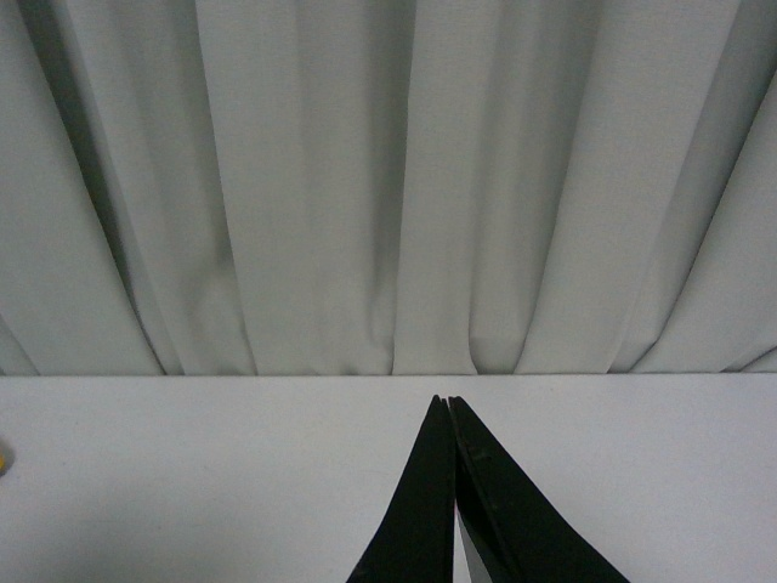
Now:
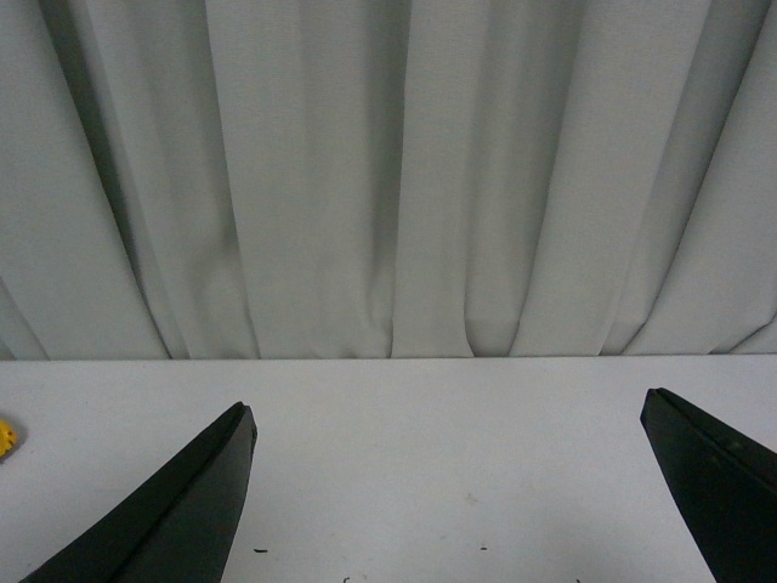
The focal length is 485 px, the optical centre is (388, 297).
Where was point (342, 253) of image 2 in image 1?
[342, 269]
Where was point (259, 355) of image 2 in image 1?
[256, 371]
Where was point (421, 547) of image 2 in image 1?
out of view
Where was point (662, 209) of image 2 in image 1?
[677, 224]
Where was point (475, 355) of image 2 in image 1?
[479, 372]
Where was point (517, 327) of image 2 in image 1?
[524, 344]
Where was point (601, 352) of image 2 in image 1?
[610, 370]
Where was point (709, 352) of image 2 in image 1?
[722, 371]
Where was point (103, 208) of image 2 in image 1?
[92, 222]
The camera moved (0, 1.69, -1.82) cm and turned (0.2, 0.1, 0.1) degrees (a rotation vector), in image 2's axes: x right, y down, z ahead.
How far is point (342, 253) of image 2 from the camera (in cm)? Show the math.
In image 1: (342, 269)
Lens distortion: small
Without the rotation = (342, 269) rotated by (-0.2, -0.1, -0.1) degrees = (341, 271)
Disparity in y = 271 - 253 = 18 px
Pixels from centre = 271 - 297 = -26 px
Depth = (focal length * move down - pixels from centre * move ahead) / disparity = (485 * 1.69 - (-26) * (-1.82)) / 18 = (819.65 - 47.32) / 18 = 772.33 / 18 = 42.9 cm
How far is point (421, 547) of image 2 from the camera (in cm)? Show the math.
In image 1: out of view, so can't triangulate
Depth by eye ≈ 34.0 cm
